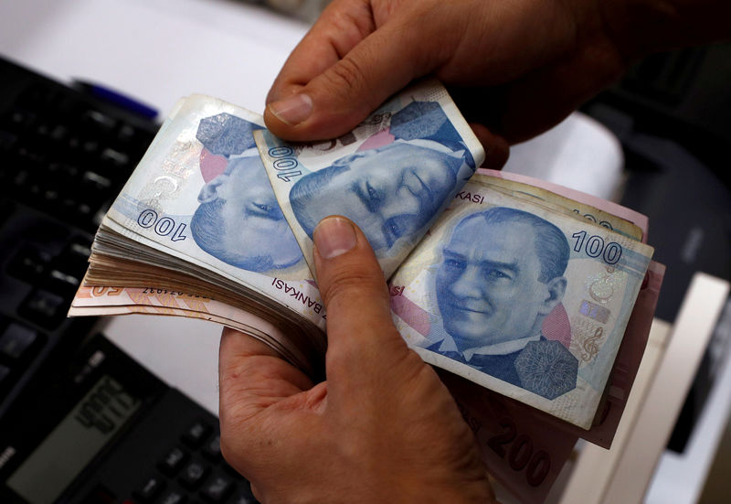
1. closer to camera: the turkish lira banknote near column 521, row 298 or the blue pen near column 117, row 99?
The turkish lira banknote.
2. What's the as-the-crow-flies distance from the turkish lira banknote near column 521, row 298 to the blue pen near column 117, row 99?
235 millimeters.
